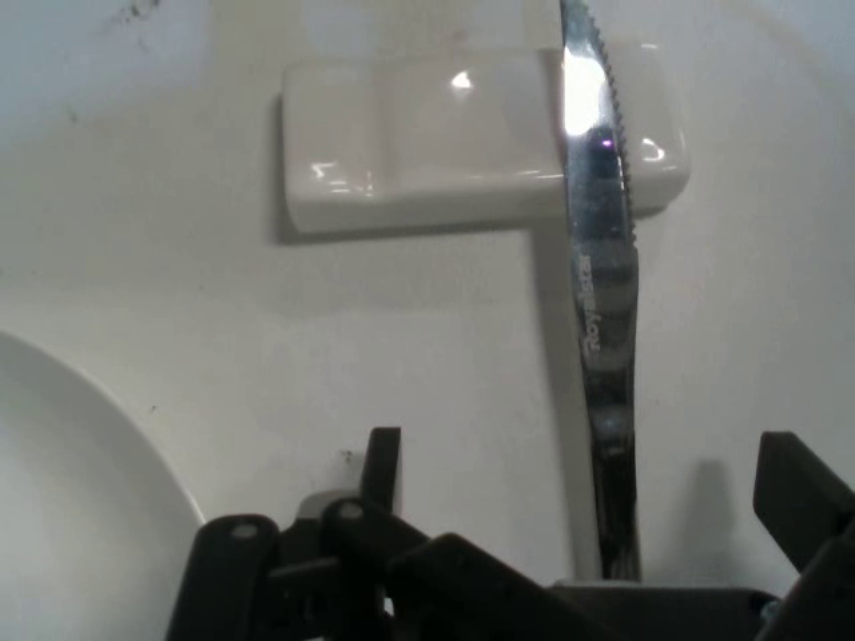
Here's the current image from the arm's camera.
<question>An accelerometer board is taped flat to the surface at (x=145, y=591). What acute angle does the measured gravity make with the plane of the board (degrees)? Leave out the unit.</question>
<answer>66</answer>
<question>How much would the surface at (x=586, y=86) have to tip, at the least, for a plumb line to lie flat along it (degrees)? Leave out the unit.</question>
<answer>83</answer>
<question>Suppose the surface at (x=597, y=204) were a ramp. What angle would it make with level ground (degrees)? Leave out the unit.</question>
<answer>19</answer>
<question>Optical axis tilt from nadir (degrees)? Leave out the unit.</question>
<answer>11</answer>
